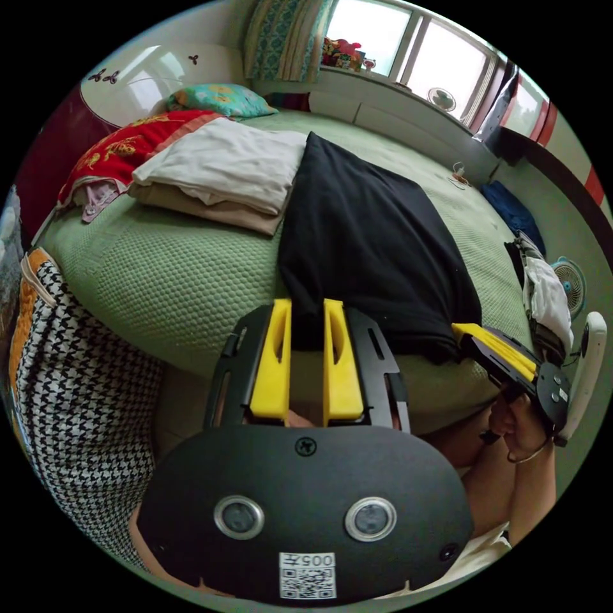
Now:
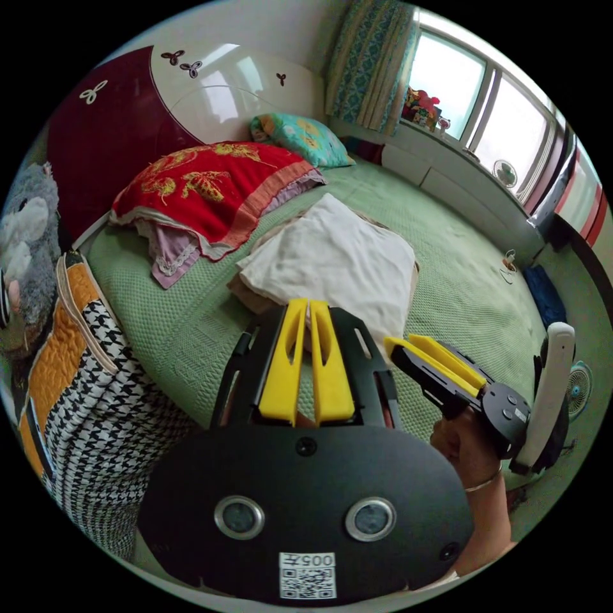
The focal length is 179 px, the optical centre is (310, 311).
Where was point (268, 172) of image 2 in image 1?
[176, 126]
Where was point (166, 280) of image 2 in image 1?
[91, 217]
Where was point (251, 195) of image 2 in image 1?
[160, 144]
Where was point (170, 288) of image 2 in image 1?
[93, 220]
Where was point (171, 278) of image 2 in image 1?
[94, 214]
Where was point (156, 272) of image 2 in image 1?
[85, 216]
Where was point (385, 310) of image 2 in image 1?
[261, 162]
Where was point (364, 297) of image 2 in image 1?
[239, 158]
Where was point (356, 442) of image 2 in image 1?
on the gripper
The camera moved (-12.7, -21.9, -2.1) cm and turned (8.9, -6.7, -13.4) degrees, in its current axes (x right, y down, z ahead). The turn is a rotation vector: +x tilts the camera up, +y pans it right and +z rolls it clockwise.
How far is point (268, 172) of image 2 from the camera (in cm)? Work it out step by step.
Match in image 1: (176, 126)
Lens distortion: too large to triangulate
Estimated depth ~ 44.2 cm
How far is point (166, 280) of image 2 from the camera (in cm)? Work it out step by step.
Match in image 1: (91, 217)
Lens distortion: too large to triangulate
Estimated depth ~ 27.3 cm
